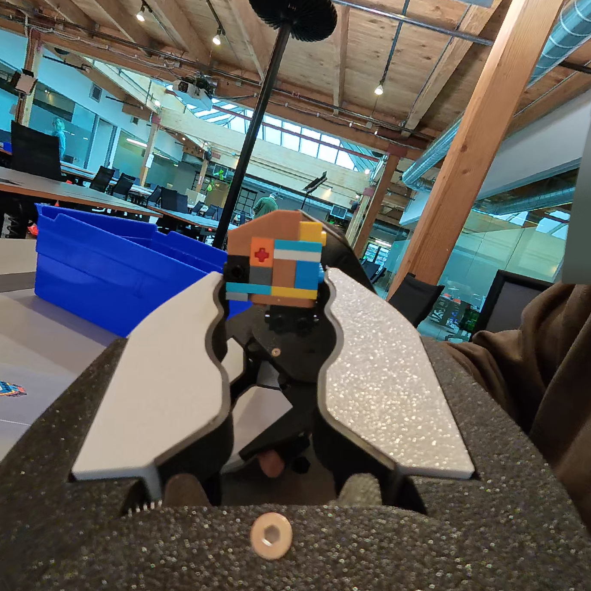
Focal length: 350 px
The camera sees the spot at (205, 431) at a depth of three inches.
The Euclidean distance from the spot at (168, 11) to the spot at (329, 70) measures ninety-one inches.
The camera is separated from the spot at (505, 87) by sixty-six inches.
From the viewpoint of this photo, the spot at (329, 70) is two hundred inches away.
